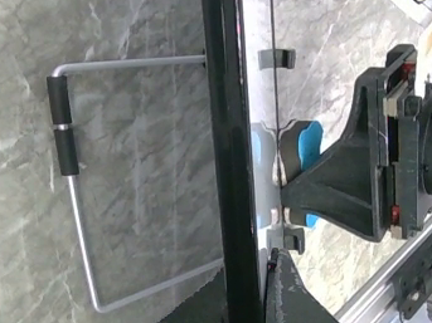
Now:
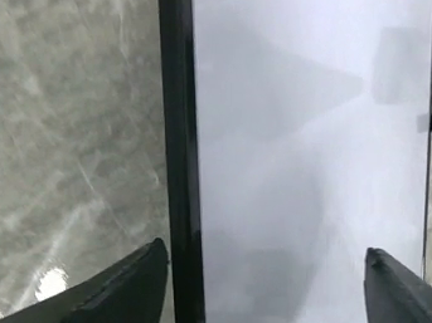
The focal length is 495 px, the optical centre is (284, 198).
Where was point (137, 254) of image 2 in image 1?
on the gripper
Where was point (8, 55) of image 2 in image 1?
out of view
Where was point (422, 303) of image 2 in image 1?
on the gripper
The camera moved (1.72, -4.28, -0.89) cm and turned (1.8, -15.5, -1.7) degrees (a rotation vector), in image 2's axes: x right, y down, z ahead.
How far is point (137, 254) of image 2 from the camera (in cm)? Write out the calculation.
In image 1: it moves with the camera, so can't triangulate
Depth: about 13.2 cm
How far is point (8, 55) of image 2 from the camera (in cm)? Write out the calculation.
In image 1: out of view, so can't triangulate
Depth: about 25.7 cm
